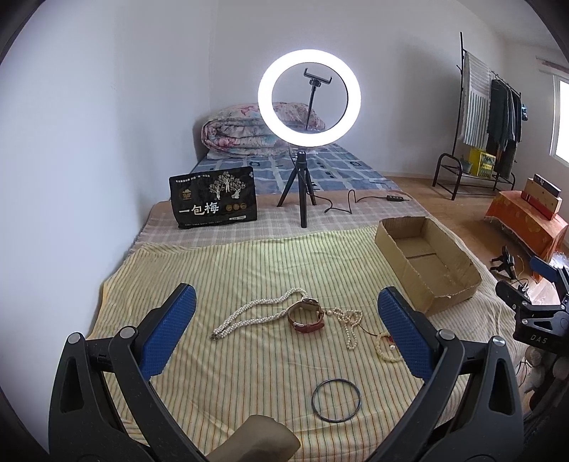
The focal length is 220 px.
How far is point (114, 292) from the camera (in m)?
0.342
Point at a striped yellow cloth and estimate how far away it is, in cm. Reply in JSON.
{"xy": [249, 270], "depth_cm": 44.2}
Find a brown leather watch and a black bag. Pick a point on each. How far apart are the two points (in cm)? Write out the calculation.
Brown leather watch: pixel (307, 315), depth ≈ 35.2 cm
Black bag: pixel (213, 202), depth ≈ 56.7 cm
Offset in the image plane ≈ 31.4 cm
Depth offset = 56.7 − 35.2 = 21.5 cm
Distance = √(offset in the image plane² + depth offset²) = √(31.4² + 21.5²) = 38.1 cm
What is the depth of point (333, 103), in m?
1.586
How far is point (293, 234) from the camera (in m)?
0.557
